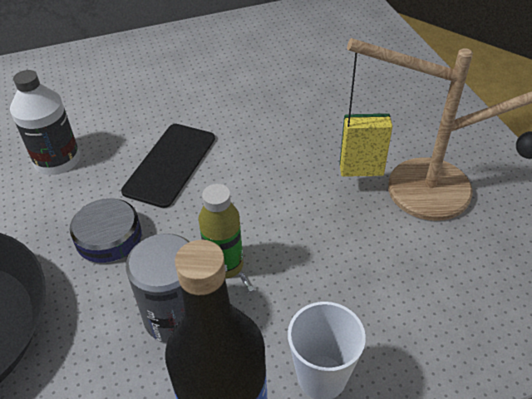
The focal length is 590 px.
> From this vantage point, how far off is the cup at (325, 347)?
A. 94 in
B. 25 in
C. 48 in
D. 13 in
B
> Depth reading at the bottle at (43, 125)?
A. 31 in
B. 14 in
A
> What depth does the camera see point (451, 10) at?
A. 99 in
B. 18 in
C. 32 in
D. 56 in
A
